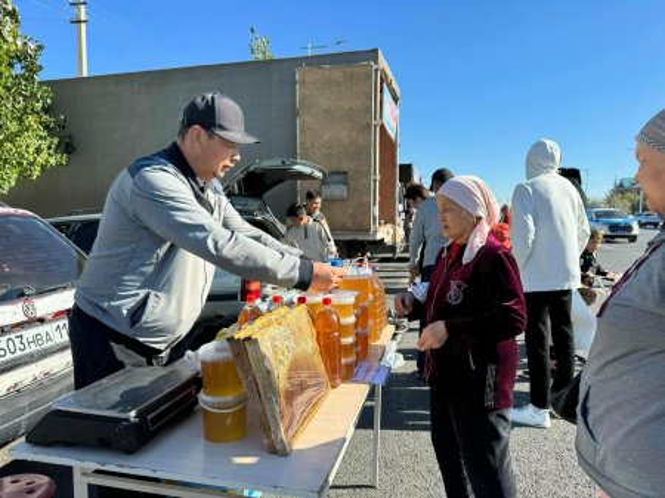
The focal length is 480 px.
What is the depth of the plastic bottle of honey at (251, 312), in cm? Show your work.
Endpoints: (258, 295), (241, 327)
Physical size ≈ 15.1 cm
Apparent size = √((258 − 241)² + (327 − 295)²) = 36 px
Distance = focal length × physical size ÷ apparent size = 480 × 15.1 ÷ 36 = 201.3 cm
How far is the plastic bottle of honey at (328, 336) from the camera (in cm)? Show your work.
Endpoints: (322, 298), (339, 385)
Physical size ≈ 36.6 cm
Apparent size = √((339 − 322)² + (385 − 298)²) = 89 px
Distance = focal length × physical size ÷ apparent size = 480 × 36.6 ÷ 89 = 197.4 cm
